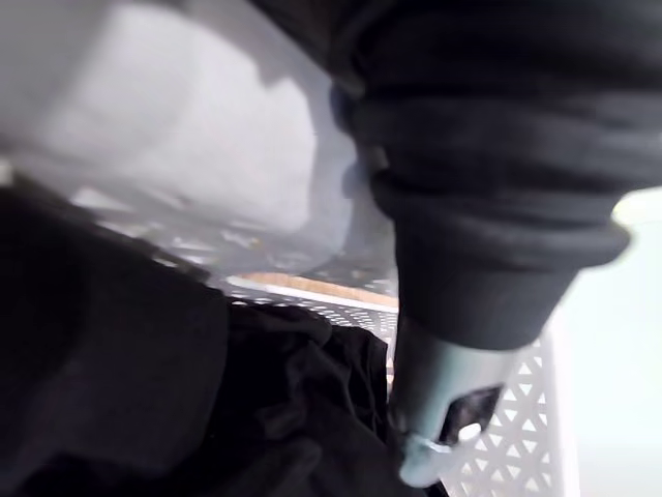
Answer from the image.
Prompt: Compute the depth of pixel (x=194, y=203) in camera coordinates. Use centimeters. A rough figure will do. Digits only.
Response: 8

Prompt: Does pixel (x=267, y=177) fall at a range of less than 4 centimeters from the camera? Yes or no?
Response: No.

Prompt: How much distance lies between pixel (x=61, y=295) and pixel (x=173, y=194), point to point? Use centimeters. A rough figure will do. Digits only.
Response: 4

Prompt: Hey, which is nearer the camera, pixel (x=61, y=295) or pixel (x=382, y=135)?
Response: pixel (x=382, y=135)

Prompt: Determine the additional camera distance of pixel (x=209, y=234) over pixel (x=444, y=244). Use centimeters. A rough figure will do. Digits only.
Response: 5

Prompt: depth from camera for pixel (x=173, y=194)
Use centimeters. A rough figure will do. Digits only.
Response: 8

